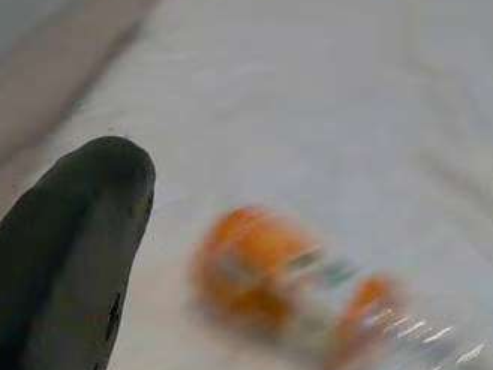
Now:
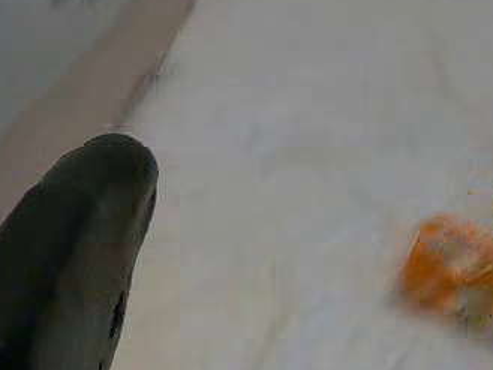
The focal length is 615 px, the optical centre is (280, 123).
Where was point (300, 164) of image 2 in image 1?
[265, 116]
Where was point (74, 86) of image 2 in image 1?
[50, 31]
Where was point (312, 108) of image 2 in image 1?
[282, 70]
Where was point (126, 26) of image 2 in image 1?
out of view
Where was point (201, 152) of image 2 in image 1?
[171, 102]
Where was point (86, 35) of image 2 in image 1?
out of view
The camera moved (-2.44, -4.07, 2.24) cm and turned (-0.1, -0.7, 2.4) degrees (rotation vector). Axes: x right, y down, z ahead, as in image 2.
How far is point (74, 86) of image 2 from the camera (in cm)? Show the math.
Match in image 1: (50, 31)
Lens distortion: small
Corrected for the turn = (50, 31) rotated by (0.1, 0.7, -2.4) degrees = (55, 40)
Shift in y = 40 - 86 = -46 px
Pixels from centre = 40 - 123 = -83 px
Depth = (focal length * move down - pixels from centre * move ahead) / shift = (615 * (-4.07) - (-83) * 2.24) / (-46) = (-2503.05 - (-185.92)) / (-46) = -2317.13 / (-46) = 50.4 cm
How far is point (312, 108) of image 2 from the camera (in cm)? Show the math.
Match in image 1: (282, 70)
Lens distortion: small
Corrected for the turn = (282, 70) rotated by (0.1, 0.7, -2.4) degrees = (287, 69)
Shift in y = 69 - 108 = -39 px
Pixels from centre = 69 - 123 = -54 px
Depth = (focal length * move down - pixels from centre * move ahead) / shift = (615 * (-4.07) - (-54) * 2.24) / (-39) = (-2503.05 - (-120.96)) / (-39) = -2382.09 / (-39) = 61.1 cm
